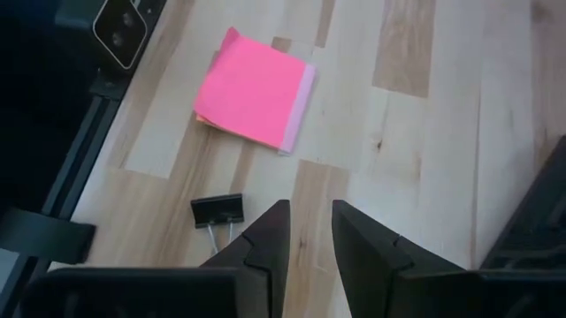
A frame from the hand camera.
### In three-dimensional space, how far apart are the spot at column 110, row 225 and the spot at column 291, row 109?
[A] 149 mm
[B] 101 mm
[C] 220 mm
[A]

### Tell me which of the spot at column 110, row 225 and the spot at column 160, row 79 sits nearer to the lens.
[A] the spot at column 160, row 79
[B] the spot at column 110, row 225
[B]

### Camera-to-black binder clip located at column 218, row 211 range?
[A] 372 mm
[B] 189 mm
[B]

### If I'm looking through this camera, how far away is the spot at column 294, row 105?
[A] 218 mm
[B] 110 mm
[A]

